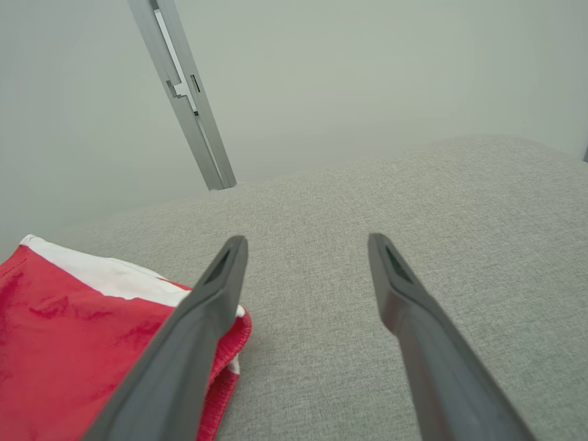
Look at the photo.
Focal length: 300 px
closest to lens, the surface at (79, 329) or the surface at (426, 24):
the surface at (79, 329)
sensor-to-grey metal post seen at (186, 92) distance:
64.3 centimeters
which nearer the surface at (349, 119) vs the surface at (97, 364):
the surface at (97, 364)
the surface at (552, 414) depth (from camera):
14.7 centimeters
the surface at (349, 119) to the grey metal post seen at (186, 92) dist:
36.4 centimeters
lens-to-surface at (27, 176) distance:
71.3 centimeters
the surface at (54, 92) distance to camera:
62.1 centimeters
